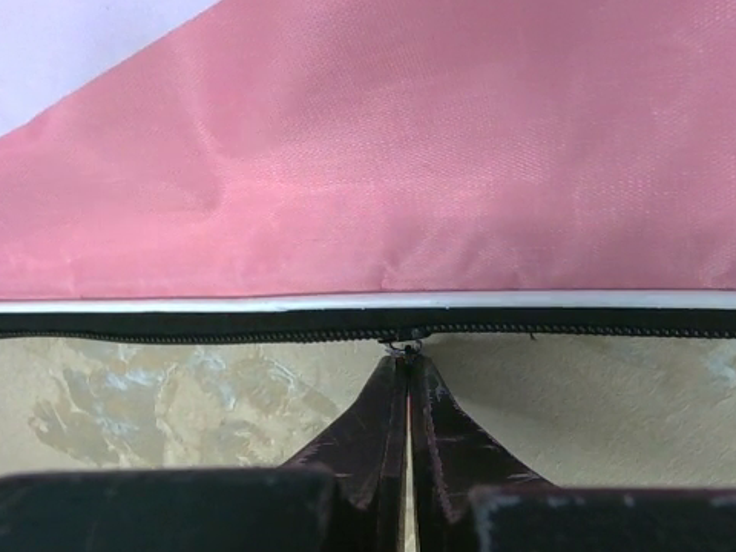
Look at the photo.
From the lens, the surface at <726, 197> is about 11.4 cm away.
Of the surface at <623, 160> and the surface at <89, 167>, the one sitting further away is the surface at <89, 167>.
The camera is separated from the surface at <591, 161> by 12.2 cm.
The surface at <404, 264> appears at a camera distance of 14.6 cm.
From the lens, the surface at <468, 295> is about 14.0 cm away.
